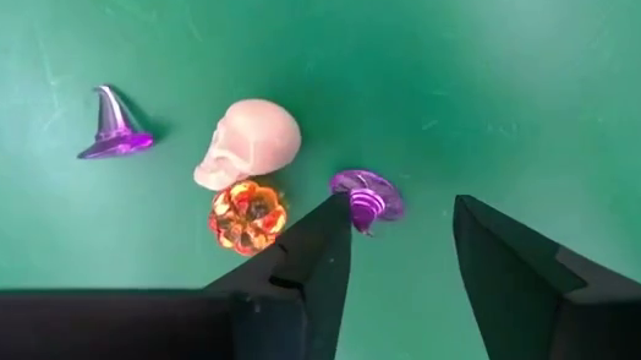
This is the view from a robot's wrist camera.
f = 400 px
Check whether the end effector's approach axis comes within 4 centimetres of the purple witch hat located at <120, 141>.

nope

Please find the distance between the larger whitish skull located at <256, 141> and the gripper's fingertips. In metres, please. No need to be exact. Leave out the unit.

0.04

